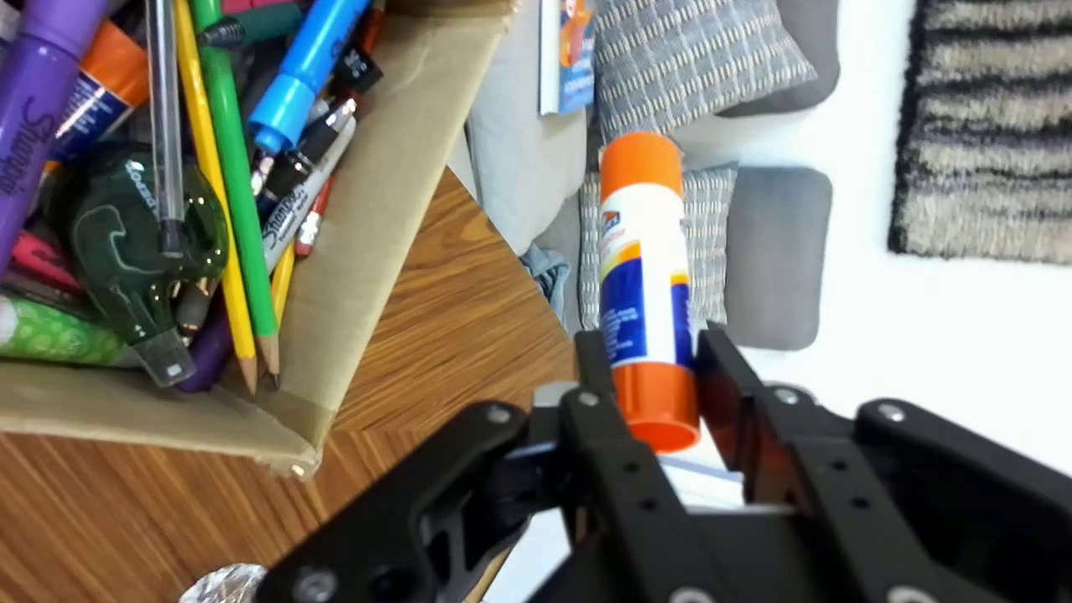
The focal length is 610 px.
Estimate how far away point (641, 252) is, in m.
0.18
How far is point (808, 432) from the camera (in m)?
0.11
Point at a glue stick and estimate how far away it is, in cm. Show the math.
Location: (644, 252)
Opposite edges: (600, 296), (690, 290)
Size in pixels = √((690 - 600)² + (296 - 290)²) = 90 px
Physical size ≈ 2.5 cm
Depth = focal length · physical size / size in pixels = 610 · 2.5 / 90 = 16.9 cm
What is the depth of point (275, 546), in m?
0.36
